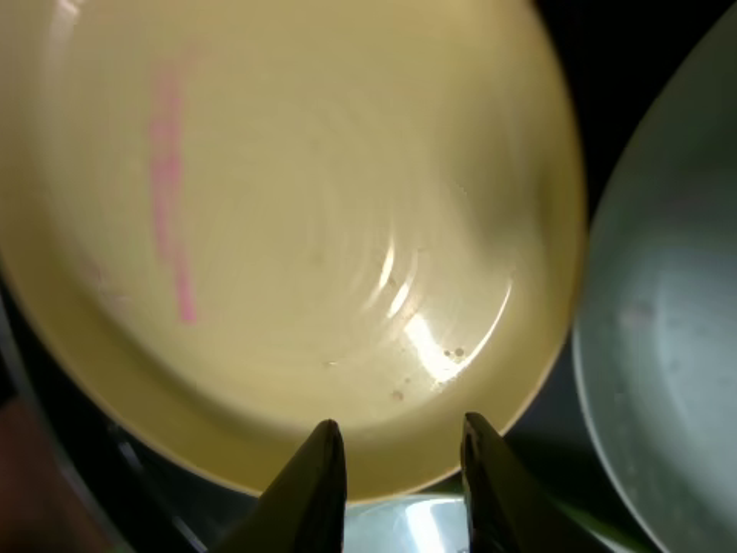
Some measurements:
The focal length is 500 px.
From the camera, how far is the spot at (475, 126)? Round it.
roughly 12 centimetres

Camera distance of the spot at (232, 142)? Round it.
roughly 15 centimetres

What distance separates the spot at (489, 62) from the camera? Round it.
roughly 11 centimetres

